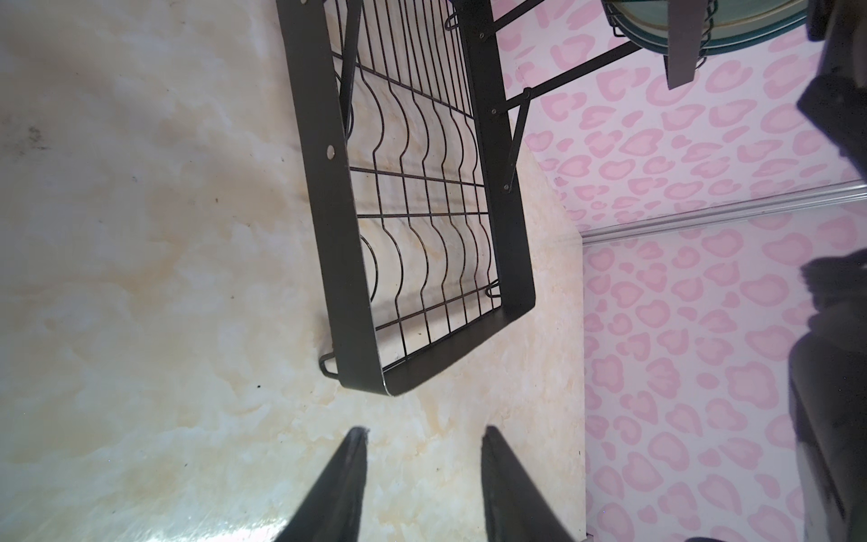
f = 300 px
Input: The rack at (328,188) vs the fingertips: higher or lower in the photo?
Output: higher
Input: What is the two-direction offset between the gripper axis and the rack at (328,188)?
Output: left 0.063m / up 0.043m
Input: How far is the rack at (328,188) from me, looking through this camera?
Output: 0.200m
